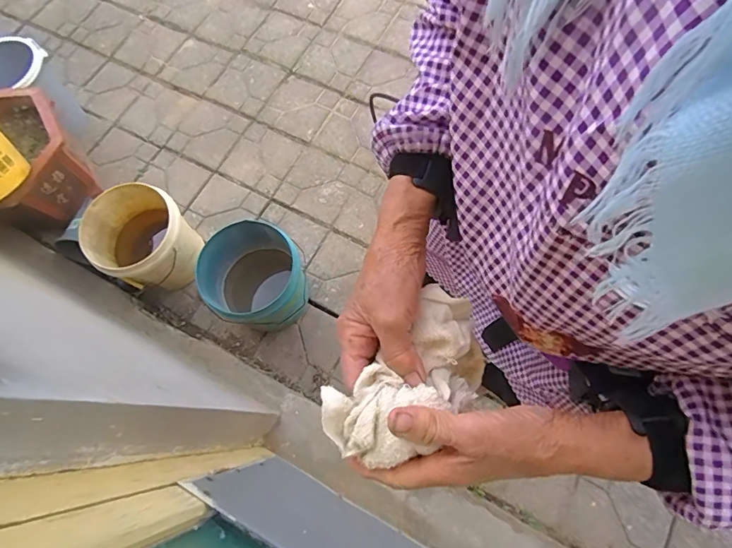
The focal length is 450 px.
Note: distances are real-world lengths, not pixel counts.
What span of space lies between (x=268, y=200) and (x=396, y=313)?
123.2cm

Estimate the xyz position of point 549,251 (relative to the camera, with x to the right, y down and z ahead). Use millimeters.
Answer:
(106, -13, 258)

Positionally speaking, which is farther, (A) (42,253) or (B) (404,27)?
(B) (404,27)

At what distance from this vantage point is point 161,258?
118.8 centimetres

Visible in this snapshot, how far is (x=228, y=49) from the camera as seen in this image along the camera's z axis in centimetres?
173.3

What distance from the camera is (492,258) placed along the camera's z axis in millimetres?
347

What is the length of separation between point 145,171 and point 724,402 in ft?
5.465

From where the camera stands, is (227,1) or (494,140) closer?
(494,140)

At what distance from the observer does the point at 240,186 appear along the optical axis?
151.7 cm

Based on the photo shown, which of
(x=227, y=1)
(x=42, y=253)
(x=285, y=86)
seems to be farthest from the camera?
(x=227, y=1)

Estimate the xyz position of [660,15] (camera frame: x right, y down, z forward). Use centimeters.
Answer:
(10.4, -9.1, 15.7)

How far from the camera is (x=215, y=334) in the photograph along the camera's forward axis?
1.342 meters

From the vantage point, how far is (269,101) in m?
1.607

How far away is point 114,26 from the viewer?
182.0 cm

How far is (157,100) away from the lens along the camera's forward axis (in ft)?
5.473

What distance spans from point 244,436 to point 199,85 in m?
1.302

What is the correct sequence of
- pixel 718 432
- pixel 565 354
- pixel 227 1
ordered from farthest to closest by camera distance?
pixel 227 1 > pixel 565 354 > pixel 718 432

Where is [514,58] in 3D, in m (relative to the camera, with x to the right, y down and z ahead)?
(0.077, -0.113, 0.234)

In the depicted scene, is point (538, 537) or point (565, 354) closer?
point (565, 354)

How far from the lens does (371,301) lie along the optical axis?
341mm

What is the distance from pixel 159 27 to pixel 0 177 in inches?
39.58

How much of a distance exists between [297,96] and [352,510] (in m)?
1.340

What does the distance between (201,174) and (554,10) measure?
1.506m
